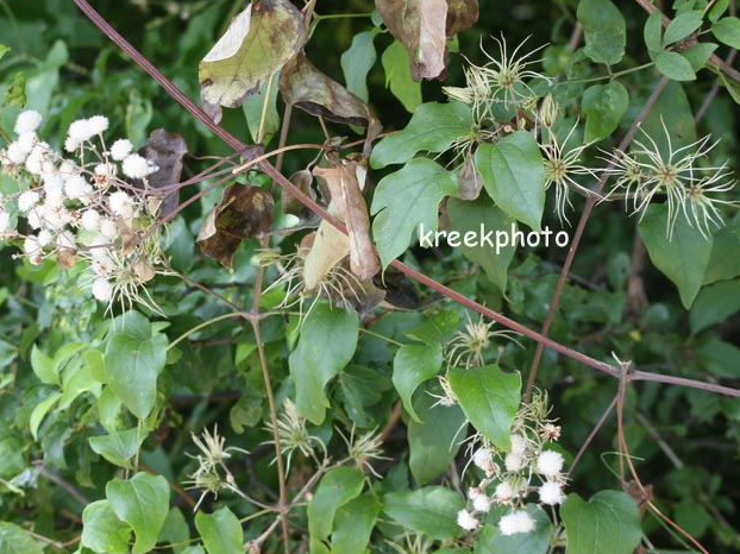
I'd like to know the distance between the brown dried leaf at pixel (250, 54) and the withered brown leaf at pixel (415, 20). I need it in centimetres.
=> 8.4 centimetres
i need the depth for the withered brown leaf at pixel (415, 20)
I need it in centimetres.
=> 74.3 centimetres
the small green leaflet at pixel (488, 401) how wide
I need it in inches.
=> 1.1 inches
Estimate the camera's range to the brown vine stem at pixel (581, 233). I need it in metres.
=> 0.762 metres
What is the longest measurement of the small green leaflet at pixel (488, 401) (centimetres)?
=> 4.1 centimetres
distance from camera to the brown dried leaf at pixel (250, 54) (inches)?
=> 28.3 inches
